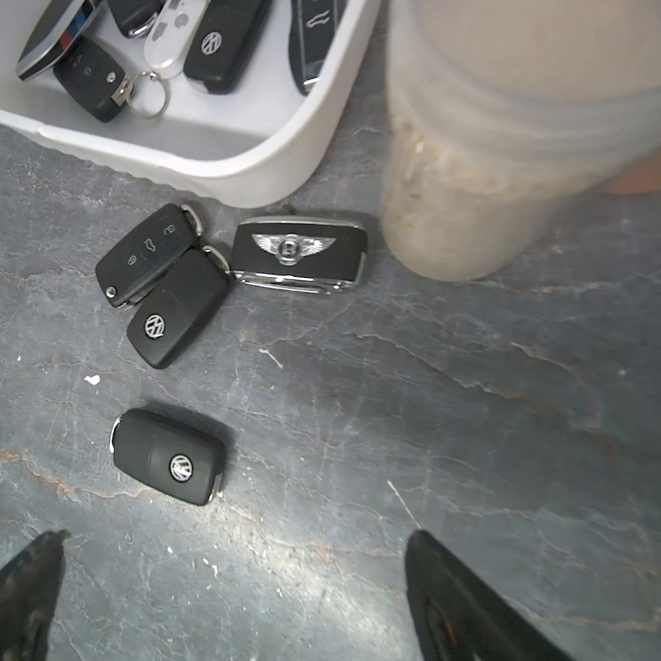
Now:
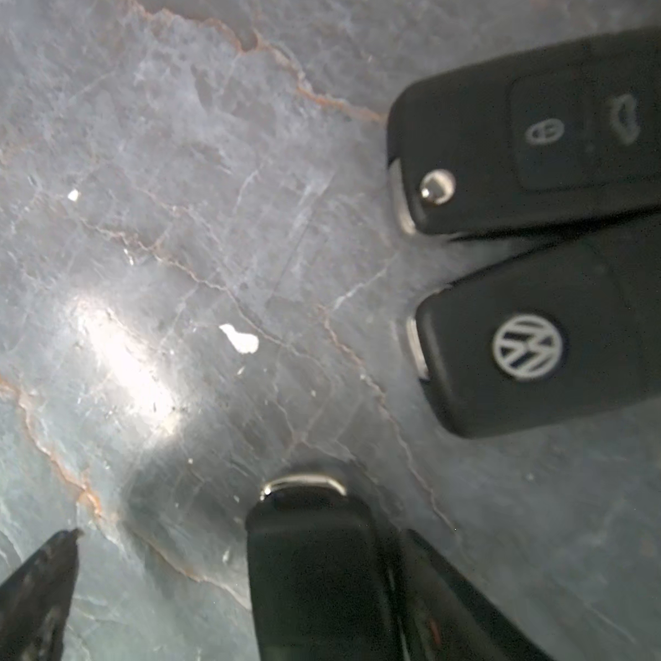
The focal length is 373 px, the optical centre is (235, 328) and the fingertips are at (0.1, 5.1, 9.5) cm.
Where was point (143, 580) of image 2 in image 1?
[93, 511]
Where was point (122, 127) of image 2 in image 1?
[28, 323]
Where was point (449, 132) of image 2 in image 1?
[108, 272]
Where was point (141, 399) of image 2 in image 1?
[67, 427]
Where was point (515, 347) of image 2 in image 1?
[151, 328]
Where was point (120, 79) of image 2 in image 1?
[23, 306]
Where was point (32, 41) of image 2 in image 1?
out of view
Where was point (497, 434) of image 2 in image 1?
[174, 361]
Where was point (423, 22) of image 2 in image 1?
[109, 236]
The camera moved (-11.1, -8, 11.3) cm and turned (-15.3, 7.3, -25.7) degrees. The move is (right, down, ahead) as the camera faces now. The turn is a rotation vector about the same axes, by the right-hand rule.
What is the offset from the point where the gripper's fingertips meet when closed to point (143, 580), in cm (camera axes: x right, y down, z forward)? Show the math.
Match in image 1: (93, 511)
Lens distortion: small
Without the rotation = (93, 511) rotated by (15.3, -7.3, 25.7) degrees = (3, 323)
Parallax in y = 323 - 580 = -257 px
Pixels from centre = 323 - 328 = -5 px
Depth = (focal length · move down - pixels from centre · move ahead) / parallax = (373 · (-8) - (-5) · 11.3) / (-257) = (-2984 - (-56.5)) / (-257) = -2927.5 / (-257) = 11.4 cm
Right of the camera ≈ -2.8 cm
Down from the camera ≈ 7.2 cm
Offset = (right, down, depth) - fingertips = (-2.8, 7.2, 11.4) - (0.1, 5.1, 9.5) = (-2.9, 2.1, 1.9) cm
Would closing now pinch that exact spot? no
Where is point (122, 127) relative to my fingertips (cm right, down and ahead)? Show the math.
Match in image 1: (28, 323)
Lens distortion: small
Without the rotation = (28, 323) rotated by (15.3, -7.3, 25.7) degrees = (-6, 100)
Parallax in x = -6 - 122 = -128 px
Pixels from centre = -6 - 235 = -241 px
Depth = (focal length · move right - pixels from centre · move ahead) / parallax = (373 · (-11.1) - (-241) · 11.3) / (-128) = (-4140.3 - (-2723.3)) / (-128) = -1417 / (-128) = 11.1 cm
Right of the camera ≈ -3.4 cm
Down from the camera ≈ -5.6 cm
Offset = (right, down, depth) - fingertips = (-3.4, -5.6, 11.1) - (0.1, 5.1, 9.5) = (-3.5, -10.7, 1.6) cm
Would closing now pinch that exact spot? no
